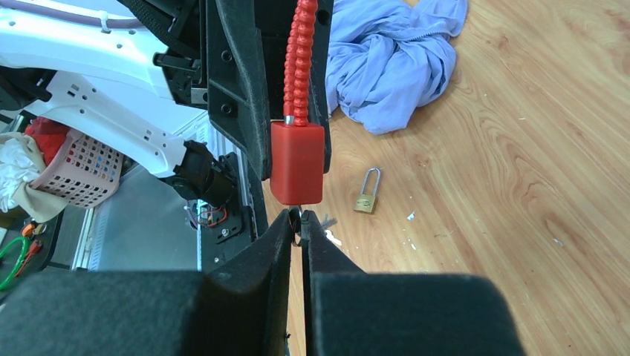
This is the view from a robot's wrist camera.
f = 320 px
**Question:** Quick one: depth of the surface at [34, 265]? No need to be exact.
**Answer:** About 40 inches from the camera.

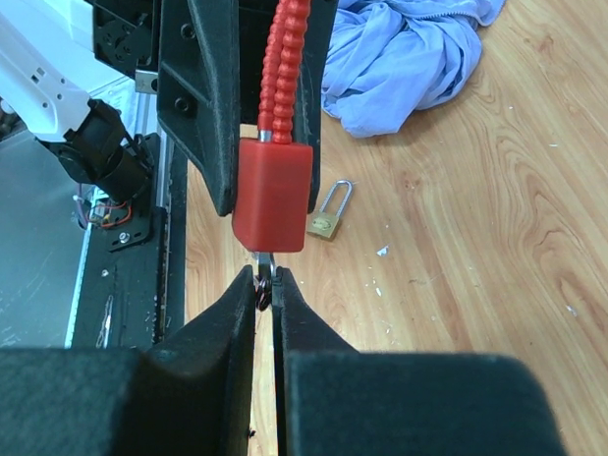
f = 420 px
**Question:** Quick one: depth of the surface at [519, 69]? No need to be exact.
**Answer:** About 19 inches from the camera.

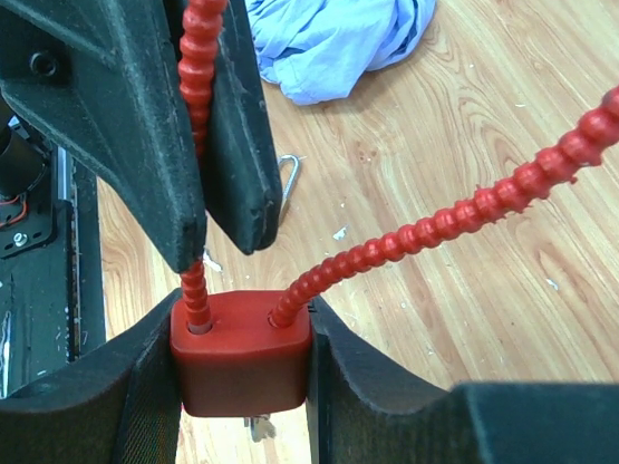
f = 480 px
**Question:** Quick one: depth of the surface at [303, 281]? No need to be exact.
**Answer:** About 4 inches from the camera.

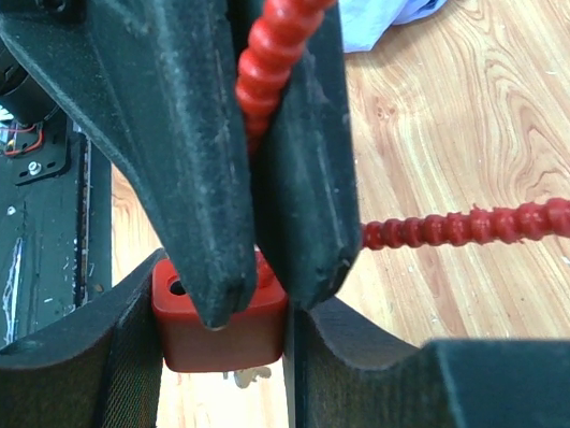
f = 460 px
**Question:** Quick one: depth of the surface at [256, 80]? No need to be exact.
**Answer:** About 2 inches from the camera.

